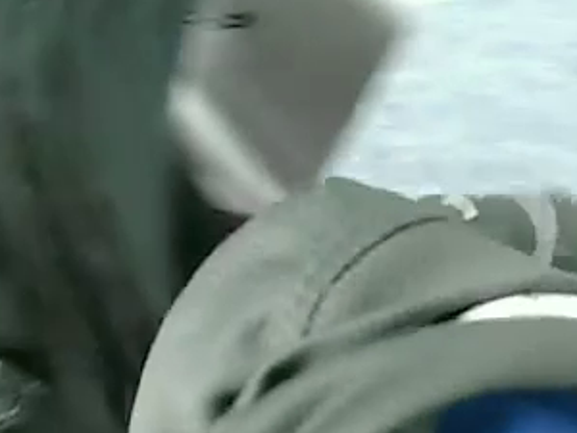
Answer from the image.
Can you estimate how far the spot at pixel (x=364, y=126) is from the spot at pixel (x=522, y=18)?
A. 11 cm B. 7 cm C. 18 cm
A
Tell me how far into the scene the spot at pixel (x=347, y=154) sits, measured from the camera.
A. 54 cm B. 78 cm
A
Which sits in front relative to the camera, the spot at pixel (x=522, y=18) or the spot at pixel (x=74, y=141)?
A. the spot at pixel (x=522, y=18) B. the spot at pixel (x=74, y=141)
A
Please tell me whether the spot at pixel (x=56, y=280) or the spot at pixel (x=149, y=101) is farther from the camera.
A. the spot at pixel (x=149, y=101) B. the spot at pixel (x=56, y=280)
B
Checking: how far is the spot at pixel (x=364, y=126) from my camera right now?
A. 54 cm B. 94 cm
A
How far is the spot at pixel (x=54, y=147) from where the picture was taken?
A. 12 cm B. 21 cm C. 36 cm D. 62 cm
D
